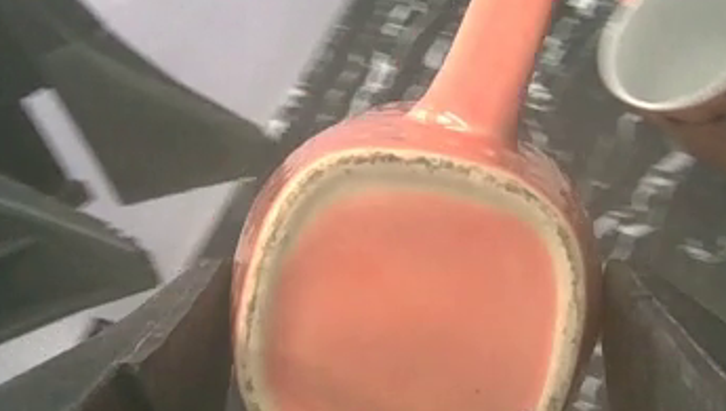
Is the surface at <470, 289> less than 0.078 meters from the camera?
No.
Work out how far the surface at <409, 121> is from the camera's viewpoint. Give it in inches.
5 inches.
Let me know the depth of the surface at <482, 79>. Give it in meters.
0.13 meters.
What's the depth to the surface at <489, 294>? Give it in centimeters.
12 centimeters.
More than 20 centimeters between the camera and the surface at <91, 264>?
Yes.
